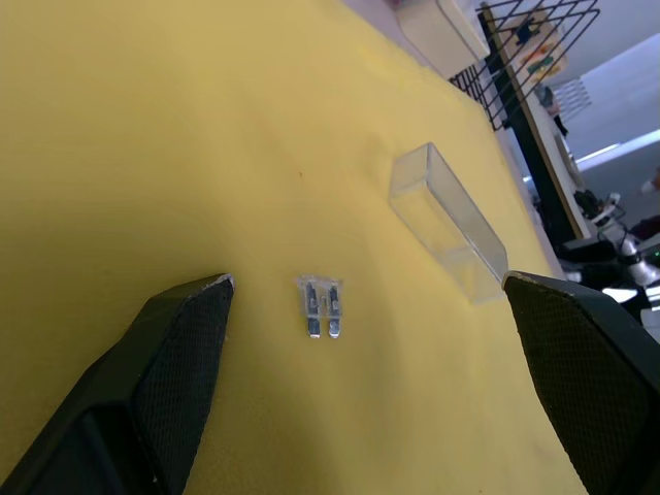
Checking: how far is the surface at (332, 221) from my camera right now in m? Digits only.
0.141

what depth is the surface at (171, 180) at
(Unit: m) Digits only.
0.098

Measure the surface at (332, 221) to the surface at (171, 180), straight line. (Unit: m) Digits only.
0.058

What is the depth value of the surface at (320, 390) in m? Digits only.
0.107

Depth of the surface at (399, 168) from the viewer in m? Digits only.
0.194

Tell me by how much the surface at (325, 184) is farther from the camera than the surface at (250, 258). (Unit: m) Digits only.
0.040

